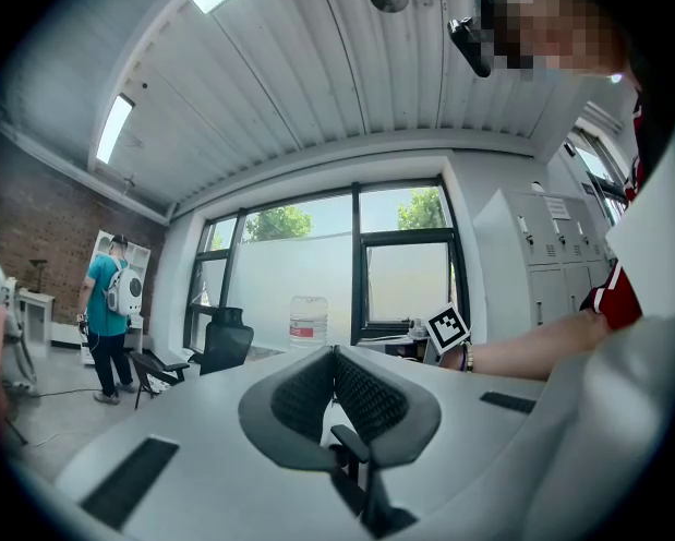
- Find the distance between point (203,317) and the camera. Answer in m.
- It's 2.329 metres away.
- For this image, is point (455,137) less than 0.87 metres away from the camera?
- No.
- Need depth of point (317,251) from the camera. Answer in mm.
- About 1892 millimetres from the camera.
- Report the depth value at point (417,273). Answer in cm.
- 161.0 centimetres from the camera.
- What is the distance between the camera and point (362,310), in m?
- Approximately 1.496 metres.
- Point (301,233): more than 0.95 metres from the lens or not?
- Yes.
